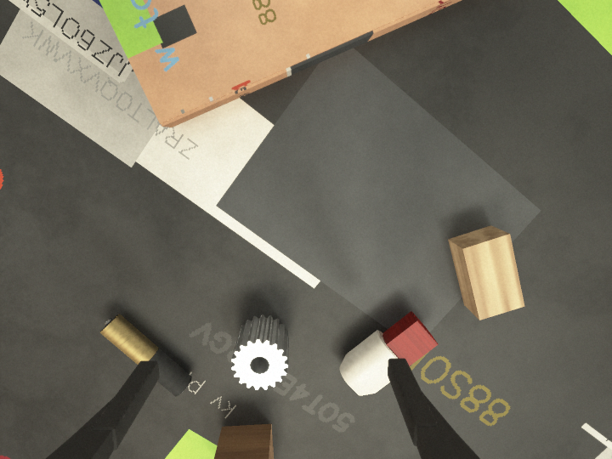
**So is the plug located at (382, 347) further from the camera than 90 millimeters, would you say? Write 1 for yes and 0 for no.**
1

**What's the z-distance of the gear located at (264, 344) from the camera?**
149 millimeters

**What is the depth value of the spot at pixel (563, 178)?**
159 millimeters

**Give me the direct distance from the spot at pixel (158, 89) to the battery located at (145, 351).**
108 millimeters

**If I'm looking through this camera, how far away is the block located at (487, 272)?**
152 millimeters

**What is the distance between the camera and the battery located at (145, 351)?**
162 millimeters

